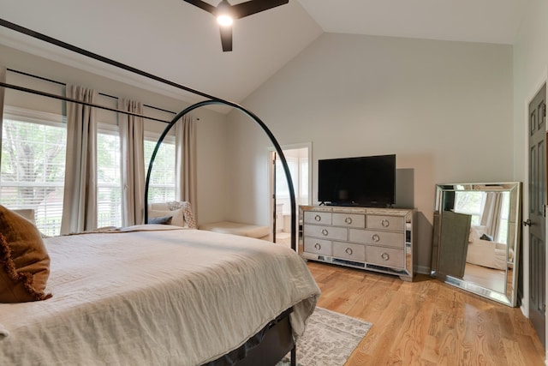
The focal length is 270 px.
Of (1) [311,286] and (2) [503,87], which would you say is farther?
(2) [503,87]

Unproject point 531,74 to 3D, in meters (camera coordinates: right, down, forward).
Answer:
(2.30, -0.97, 2.37)

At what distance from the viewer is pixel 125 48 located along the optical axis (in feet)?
11.5

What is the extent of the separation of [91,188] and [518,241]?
4.97m

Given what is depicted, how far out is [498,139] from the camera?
3.15m

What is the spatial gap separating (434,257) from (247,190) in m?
3.48

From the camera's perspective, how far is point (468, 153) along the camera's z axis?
3334 millimetres

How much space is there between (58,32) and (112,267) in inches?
129

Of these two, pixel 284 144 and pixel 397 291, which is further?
pixel 284 144

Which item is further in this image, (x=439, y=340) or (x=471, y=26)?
(x=471, y=26)

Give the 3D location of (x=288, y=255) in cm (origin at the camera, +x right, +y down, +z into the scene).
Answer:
(9, 45, 165)

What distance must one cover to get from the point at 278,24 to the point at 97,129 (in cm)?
304

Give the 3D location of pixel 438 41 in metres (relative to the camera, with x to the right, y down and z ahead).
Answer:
(2.20, -1.89, 3.54)

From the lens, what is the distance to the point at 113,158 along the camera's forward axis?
3.94 metres

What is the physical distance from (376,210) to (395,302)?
1182 millimetres

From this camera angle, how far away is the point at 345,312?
2.53m

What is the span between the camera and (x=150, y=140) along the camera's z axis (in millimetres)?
4449

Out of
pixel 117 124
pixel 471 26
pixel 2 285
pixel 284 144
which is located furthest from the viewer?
pixel 284 144

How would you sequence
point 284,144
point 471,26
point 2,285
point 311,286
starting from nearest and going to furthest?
point 2,285, point 311,286, point 471,26, point 284,144

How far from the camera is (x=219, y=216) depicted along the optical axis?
5.71m

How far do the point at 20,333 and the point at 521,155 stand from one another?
3.86 m

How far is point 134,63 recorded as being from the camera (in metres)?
3.76

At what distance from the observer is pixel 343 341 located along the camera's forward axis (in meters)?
2.05
